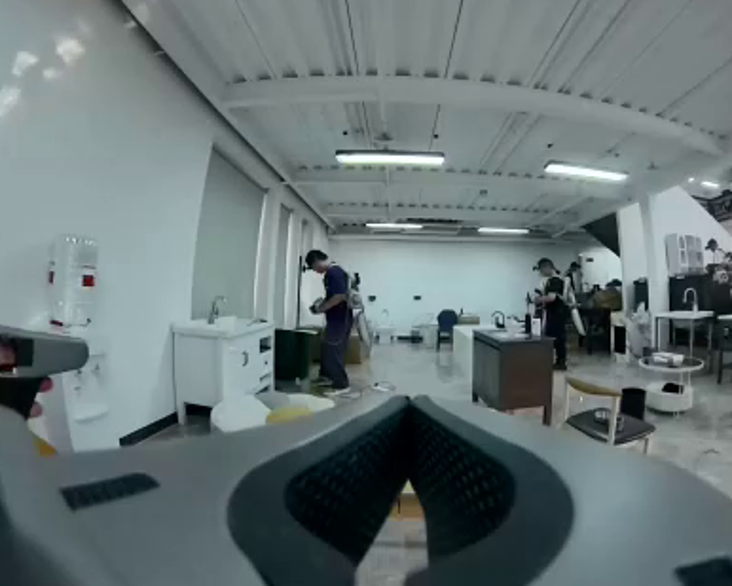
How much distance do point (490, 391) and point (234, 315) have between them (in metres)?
2.87

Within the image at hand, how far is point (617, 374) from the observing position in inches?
114.38

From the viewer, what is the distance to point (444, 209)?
4.77 m

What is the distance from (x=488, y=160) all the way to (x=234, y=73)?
3002 millimetres

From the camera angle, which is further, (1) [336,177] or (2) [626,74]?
(1) [336,177]

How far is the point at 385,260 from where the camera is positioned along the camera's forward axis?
5.28 meters

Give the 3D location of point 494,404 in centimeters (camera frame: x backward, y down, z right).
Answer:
(-212.2, 93.2, 100.2)

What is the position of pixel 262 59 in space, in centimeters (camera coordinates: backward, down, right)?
(-181.4, -179.3, -89.1)

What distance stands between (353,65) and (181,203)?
5.833ft

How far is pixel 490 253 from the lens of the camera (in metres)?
4.89

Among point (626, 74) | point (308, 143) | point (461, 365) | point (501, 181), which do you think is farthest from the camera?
point (461, 365)

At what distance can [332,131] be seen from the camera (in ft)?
9.41

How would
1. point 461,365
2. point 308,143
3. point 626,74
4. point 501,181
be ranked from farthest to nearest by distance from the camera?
1. point 461,365
2. point 501,181
3. point 308,143
4. point 626,74

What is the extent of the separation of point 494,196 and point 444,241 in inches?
48.64

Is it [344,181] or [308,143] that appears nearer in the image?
[308,143]

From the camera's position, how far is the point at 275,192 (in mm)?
3980

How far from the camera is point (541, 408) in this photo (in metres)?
2.32

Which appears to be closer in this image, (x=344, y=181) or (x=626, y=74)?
(x=626, y=74)

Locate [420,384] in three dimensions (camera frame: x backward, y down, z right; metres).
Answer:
(-3.497, 1.148, 0.650)

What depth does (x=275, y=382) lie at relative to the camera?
11.182 feet

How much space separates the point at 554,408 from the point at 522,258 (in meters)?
3.23

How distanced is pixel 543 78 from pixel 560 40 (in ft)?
1.41

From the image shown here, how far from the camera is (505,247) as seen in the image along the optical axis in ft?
15.81
